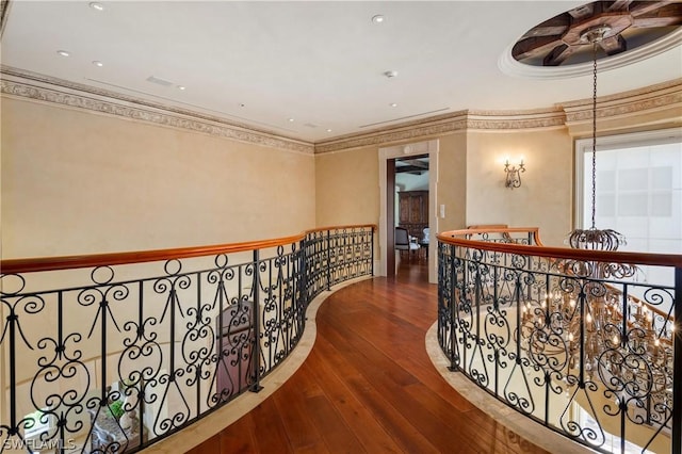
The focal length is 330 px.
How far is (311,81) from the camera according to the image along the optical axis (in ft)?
13.7

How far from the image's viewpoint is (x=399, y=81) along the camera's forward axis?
4188 millimetres

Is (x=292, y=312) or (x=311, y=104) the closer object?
(x=292, y=312)

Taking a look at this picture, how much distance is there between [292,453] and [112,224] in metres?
4.33

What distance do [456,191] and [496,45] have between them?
8.71ft

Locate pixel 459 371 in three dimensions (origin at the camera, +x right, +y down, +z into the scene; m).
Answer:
(0.99, 1.20, 2.75)

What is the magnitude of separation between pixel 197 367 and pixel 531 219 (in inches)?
213

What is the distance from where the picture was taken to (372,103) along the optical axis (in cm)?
505

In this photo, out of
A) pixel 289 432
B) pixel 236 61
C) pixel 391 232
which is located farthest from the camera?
pixel 391 232

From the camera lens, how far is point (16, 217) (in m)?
3.93

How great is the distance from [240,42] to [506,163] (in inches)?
176

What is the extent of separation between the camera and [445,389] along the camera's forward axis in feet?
8.13

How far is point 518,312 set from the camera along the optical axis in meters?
2.25

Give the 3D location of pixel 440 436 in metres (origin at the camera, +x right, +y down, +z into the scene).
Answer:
(0.60, 1.25, 1.98)

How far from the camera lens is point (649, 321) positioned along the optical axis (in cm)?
288

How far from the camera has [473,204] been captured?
18.2 feet

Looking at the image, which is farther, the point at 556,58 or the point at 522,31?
the point at 556,58

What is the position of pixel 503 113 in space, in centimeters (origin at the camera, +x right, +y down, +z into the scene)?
(268, -187, 545)

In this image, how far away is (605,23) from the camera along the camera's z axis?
319 centimetres

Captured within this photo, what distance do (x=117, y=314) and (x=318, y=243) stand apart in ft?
10.0

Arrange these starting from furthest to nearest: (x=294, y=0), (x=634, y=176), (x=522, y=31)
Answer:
(x=634, y=176) → (x=522, y=31) → (x=294, y=0)

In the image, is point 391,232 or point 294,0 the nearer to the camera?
point 294,0

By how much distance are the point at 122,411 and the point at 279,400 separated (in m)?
1.06
